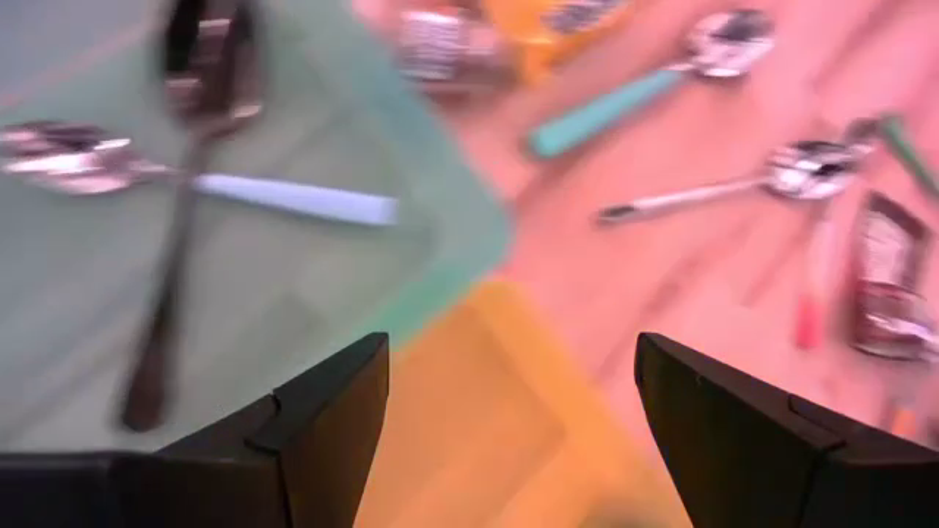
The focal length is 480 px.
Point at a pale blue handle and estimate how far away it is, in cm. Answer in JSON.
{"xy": [308, 200], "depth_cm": 23.2}
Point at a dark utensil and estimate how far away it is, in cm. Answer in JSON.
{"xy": [185, 206], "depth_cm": 22.0}
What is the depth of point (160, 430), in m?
0.217
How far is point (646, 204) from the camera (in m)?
0.301
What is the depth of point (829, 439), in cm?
6.1
